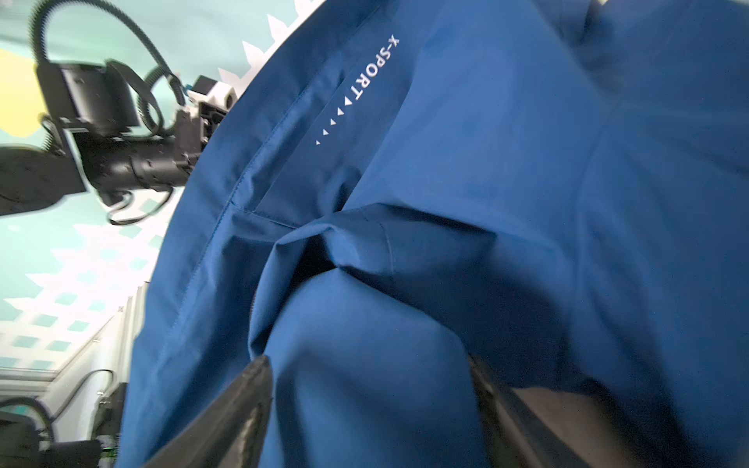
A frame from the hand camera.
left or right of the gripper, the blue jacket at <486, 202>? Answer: right
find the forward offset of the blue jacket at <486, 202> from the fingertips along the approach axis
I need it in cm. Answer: 4.2
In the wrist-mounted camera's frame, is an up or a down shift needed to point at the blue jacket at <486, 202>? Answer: up
